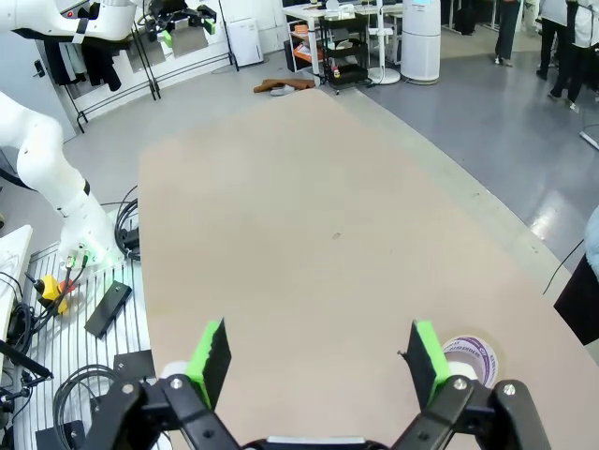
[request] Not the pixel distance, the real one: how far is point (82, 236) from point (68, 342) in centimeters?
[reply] 27.5 cm.
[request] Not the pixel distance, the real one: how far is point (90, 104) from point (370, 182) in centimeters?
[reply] 410.6 cm.
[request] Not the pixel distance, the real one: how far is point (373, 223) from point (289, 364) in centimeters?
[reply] 28.5 cm.
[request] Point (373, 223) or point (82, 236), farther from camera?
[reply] Point (82, 236).
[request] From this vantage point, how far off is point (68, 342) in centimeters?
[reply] 64.7 cm.
